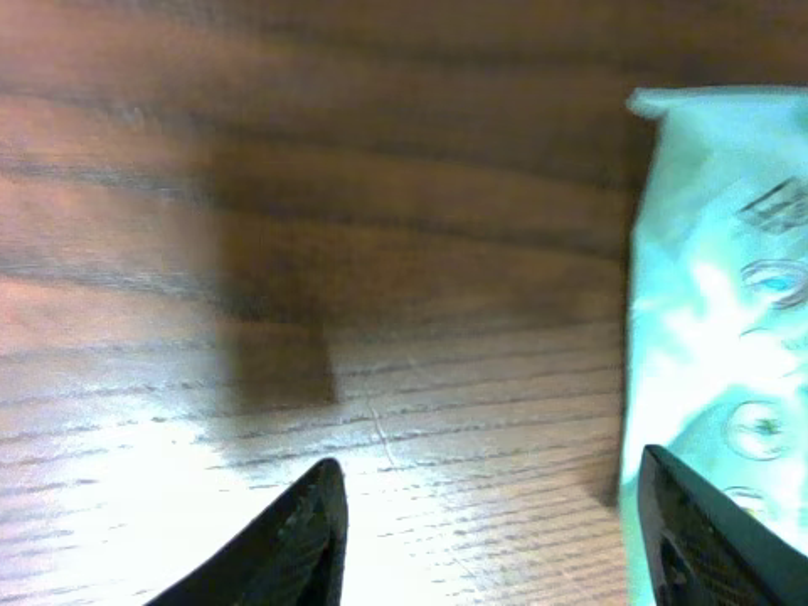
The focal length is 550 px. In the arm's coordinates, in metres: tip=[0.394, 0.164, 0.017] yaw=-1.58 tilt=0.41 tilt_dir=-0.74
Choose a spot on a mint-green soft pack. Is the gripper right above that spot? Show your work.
Mint-green soft pack: at (793, 226)
Going straight down, the gripper lands at: (446, 445)
Error right in the picture ~ 0.073 m
Error up in the picture ~ 0.048 m
Picture right, in the arm's axes = (cos(yaw), sin(yaw)) = (cos(-1.58), sin(-1.58)) = (-0.009, -1.000)
Picture up, in the arm's axes = (-sin(yaw), cos(yaw)) = (1.000, -0.009)
Move = error right * picture right + error up * picture up = 0.073 * (-0.009, -1.000) + 0.048 * (1.000, -0.009) = (0.047, -0.073) m
Goal = tip + move = (0.394, 0.164) + (0.047, -0.073) = (0.441, 0.091) m
Distance to move = sqrt(0.047**2 + (-0.073)**2) = 0.087 m
Lined up (within 0.02 m)? 0.087 >= 0.02, so no
